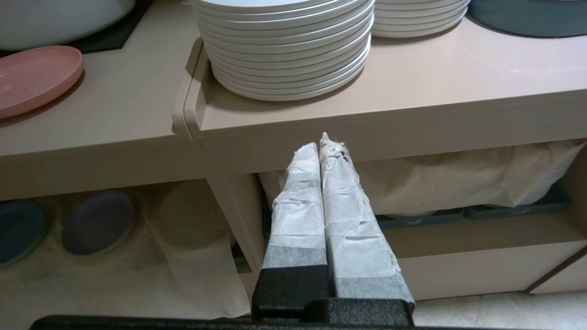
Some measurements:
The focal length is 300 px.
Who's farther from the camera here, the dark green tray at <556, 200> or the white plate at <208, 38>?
the dark green tray

